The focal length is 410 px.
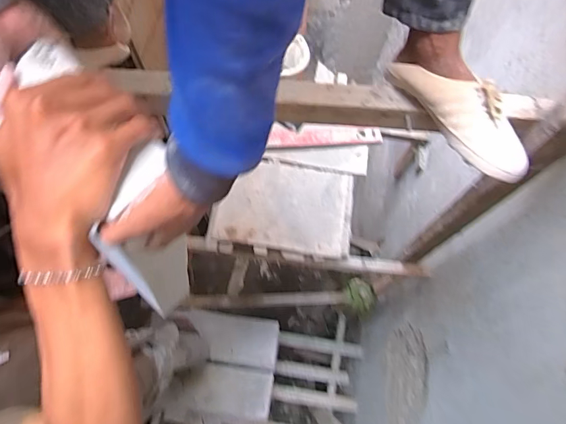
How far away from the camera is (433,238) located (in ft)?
3.702

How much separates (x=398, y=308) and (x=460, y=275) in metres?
0.674

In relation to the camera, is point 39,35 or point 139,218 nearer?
point 139,218

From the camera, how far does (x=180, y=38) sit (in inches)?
9.76

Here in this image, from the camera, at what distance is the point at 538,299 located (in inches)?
31.26

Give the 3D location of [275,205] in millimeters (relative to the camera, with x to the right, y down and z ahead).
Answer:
(-27, -22, 1431)

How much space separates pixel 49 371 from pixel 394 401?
1.656 m

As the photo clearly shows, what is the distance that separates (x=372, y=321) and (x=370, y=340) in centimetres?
10.6

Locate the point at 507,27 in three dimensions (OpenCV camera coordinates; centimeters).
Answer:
(60.1, -49.2, 109.2)

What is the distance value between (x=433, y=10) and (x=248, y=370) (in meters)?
1.887

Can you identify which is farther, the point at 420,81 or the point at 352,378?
the point at 352,378

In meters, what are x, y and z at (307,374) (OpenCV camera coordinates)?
(0.151, 1.000, 2.519)

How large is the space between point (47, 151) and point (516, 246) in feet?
2.956

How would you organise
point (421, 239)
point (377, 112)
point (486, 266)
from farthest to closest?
point (421, 239)
point (486, 266)
point (377, 112)

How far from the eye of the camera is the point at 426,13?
54.3 cm

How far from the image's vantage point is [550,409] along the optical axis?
2.367 feet

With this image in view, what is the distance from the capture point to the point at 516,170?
0.582 m

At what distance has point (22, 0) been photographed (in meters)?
0.362

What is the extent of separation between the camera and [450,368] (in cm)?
118.1

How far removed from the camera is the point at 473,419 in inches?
38.69

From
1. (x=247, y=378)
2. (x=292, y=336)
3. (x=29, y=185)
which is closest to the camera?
(x=29, y=185)

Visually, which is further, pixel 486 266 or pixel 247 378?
pixel 247 378

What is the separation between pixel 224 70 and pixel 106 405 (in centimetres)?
30.4
